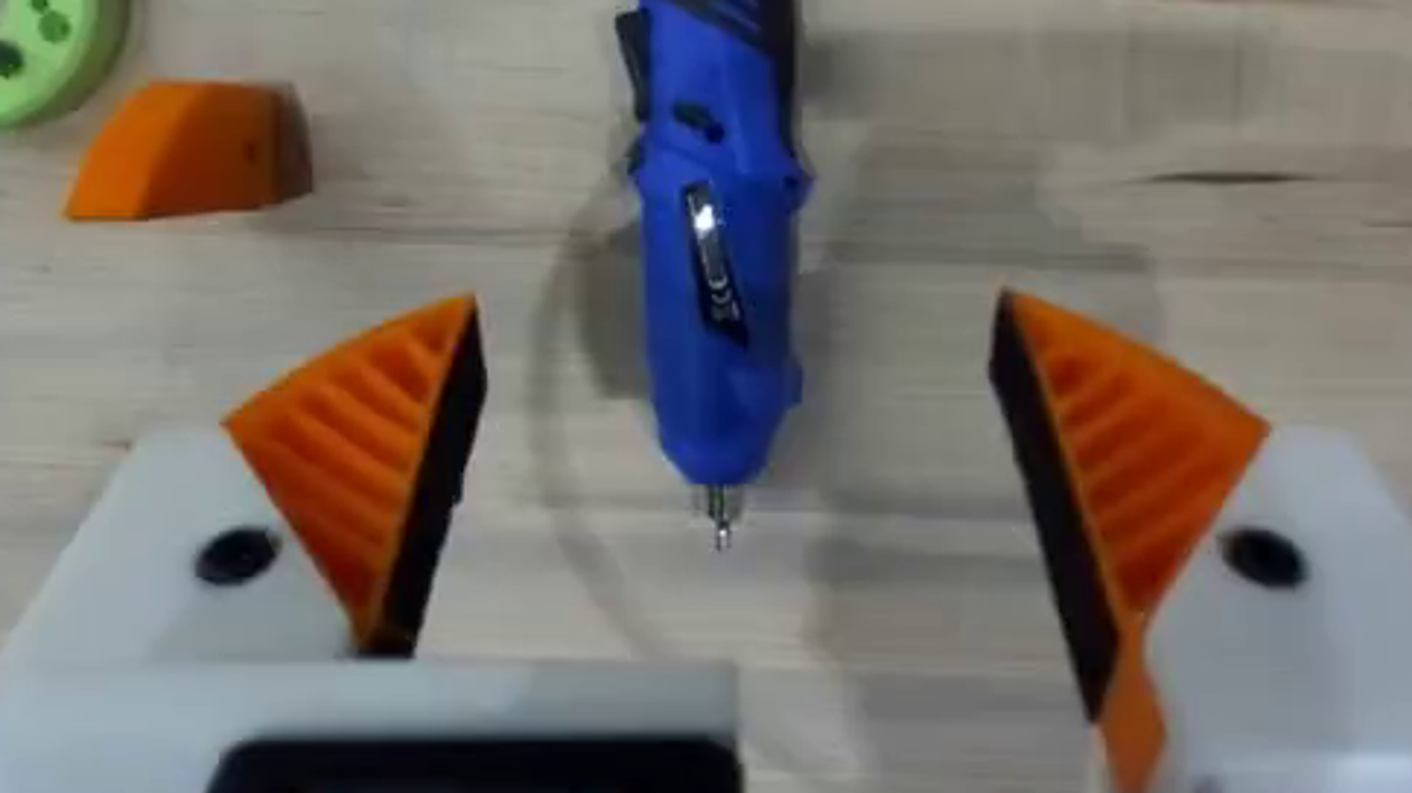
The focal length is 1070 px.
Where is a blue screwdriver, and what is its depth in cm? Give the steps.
Location: (713, 24)
Endpoints: (637, 191), (809, 178)
Size in pixels = √((809 - 637)² + (191 - 178)²) = 172 px
Actual size ≈ 5.3 cm
Distance from the camera = focal length × actual size / size in pixels = 1070 × 5.3 / 172 = 33.0 cm
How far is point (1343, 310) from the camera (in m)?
0.36
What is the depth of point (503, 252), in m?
0.36
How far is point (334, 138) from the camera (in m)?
0.36
